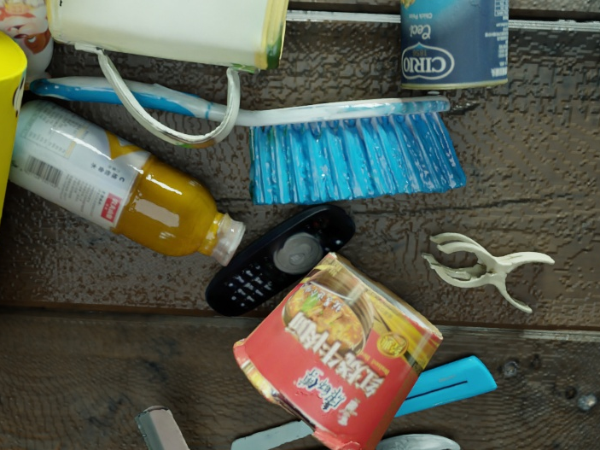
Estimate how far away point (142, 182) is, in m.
0.562
